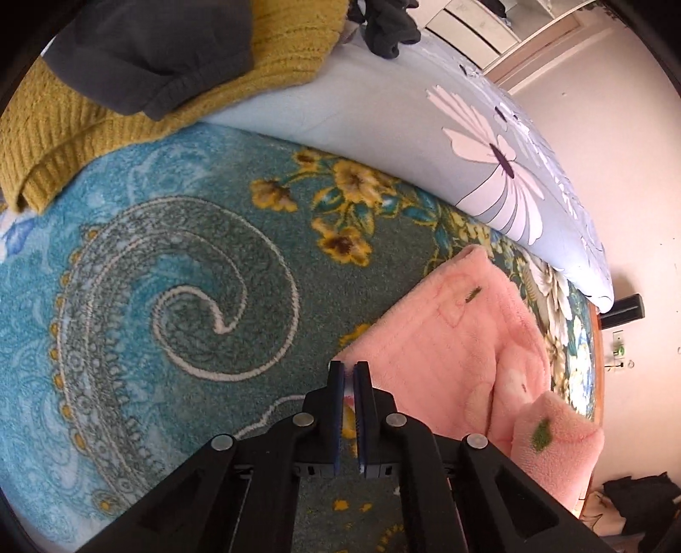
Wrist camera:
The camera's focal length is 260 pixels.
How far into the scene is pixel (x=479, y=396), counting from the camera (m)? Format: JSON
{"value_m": 0.163}

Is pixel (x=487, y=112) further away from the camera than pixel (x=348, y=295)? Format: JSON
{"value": true}

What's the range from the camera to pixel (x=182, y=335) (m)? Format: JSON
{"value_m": 0.113}

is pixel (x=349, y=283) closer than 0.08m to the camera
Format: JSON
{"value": false}

